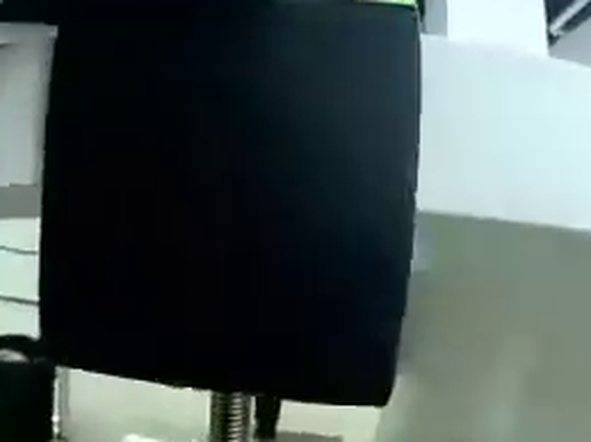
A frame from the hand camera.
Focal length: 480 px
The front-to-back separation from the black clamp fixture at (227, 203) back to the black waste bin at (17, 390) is 43.0 in.
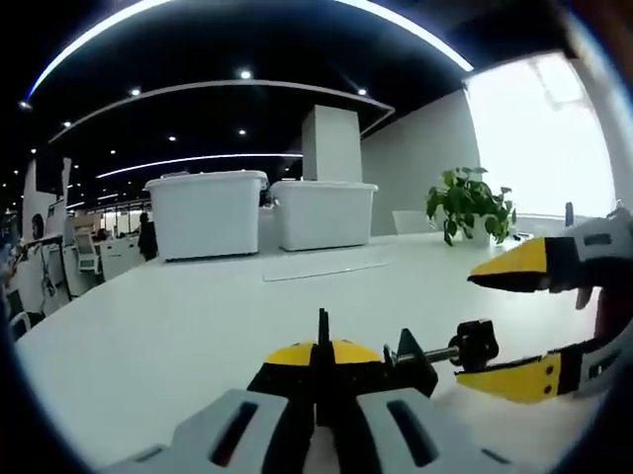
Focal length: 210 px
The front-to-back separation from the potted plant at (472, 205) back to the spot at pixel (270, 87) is 73.5 in.
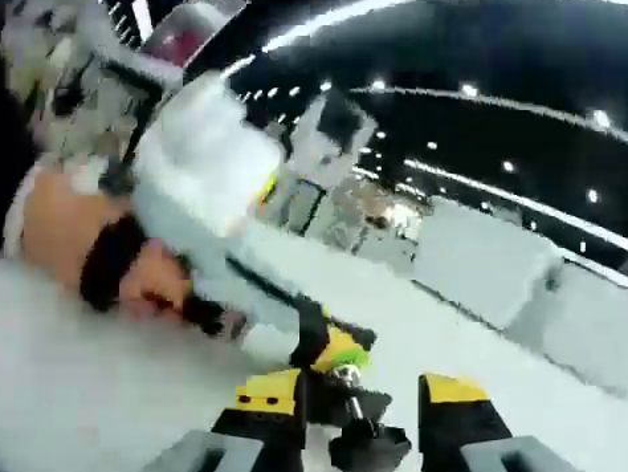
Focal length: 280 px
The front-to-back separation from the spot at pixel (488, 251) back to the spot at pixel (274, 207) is 60.1 in.
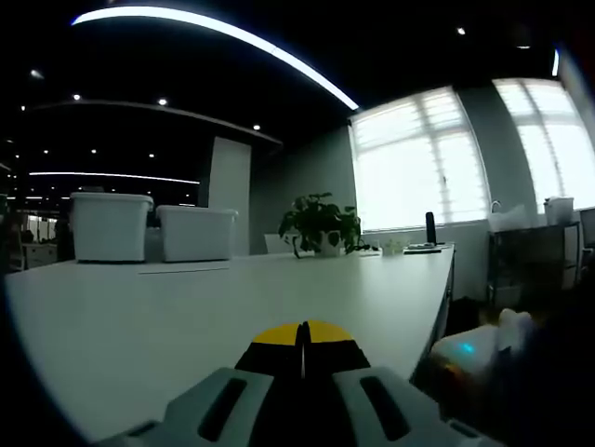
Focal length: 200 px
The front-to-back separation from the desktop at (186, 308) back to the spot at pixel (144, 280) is 4.7 in.
